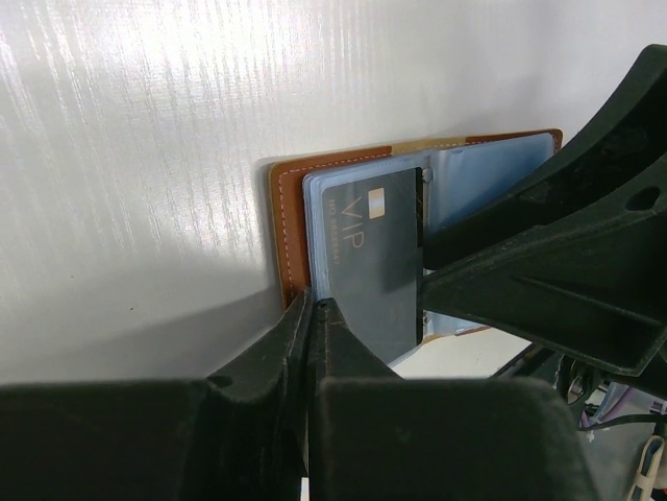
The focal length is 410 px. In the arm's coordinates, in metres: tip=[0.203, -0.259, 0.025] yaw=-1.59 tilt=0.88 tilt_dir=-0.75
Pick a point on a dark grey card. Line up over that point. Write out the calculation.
Dark grey card: at (371, 260)
Going straight down, the gripper lands at: (299, 297)
Error right in the image ≈ 0.029 m
Error up in the image ≈ 0.012 m
Image right, in the arm's axes = (cos(yaw), sin(yaw)) = (cos(-1.59), sin(-1.59)) = (-0.019, -1.000)
Image up, in the arm's axes = (-sin(yaw), cos(yaw)) = (1.000, -0.019)
Move = error right × image right + error up × image up = 0.029 × (-0.019, -1.000) + 0.012 × (1.000, -0.019) = (0.011, -0.029) m
Goal = tip + move = (0.203, -0.259) + (0.011, -0.029) = (0.214, -0.288) m
Length of the move = √(0.011² + (-0.029)²) = 0.031 m
Already lined up (within 0.02 m)? 0.031 ≥ 0.02, so no
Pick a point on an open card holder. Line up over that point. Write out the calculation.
Open card holder: at (287, 209)
Going straight down, the gripper lands at: (299, 297)
Error right in the image ≈ -0.008 m
Error up in the image ≈ 0.036 m
Image right, in the arm's axes = (cos(yaw), sin(yaw)) = (cos(-1.59), sin(-1.59)) = (-0.019, -1.000)
Image up, in the arm's axes = (-sin(yaw), cos(yaw)) = (1.000, -0.019)
Move = error right × image right + error up × image up = -0.008 × (-0.019, -1.000) + 0.036 × (1.000, -0.019) = (0.036, 0.007) m
Goal = tip + move = (0.203, -0.259) + (0.036, 0.007) = (0.239, -0.252) m
Length of the move = √(0.036² + 0.007²) = 0.037 m
Already lined up (within 0.02 m)? 0.037 ≥ 0.02, so no
